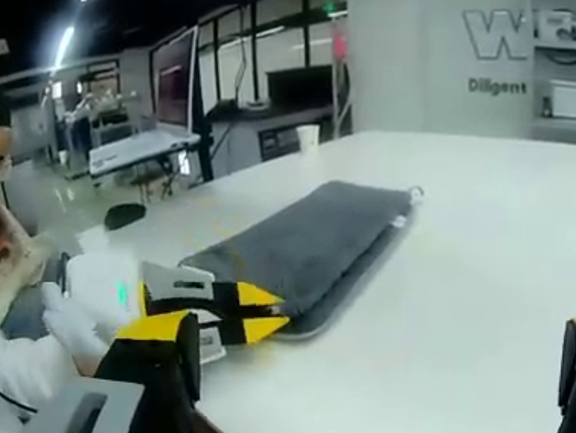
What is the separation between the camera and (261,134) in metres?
2.364

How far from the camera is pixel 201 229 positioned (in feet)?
1.809

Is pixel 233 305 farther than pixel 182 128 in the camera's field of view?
No

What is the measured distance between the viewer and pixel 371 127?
2.940m

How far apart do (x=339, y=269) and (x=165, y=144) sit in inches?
20.39

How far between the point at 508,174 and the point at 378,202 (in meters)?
0.383

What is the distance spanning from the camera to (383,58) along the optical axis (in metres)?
2.593

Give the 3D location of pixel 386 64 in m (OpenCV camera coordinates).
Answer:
(0.854, -1.383, 2.601)

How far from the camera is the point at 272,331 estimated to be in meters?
0.271

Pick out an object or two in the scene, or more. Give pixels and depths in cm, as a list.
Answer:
- towel [308, 238]: 41.3 cm

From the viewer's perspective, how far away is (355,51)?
2722 millimetres

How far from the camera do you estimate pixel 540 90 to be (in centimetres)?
184.8

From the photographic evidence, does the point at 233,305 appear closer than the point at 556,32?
Yes

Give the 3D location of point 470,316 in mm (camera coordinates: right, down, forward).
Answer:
(167, 102, 264)

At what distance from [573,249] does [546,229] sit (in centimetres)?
6.9

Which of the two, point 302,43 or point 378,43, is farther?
point 302,43

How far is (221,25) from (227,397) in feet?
17.731

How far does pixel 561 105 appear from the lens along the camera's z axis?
5.111 feet
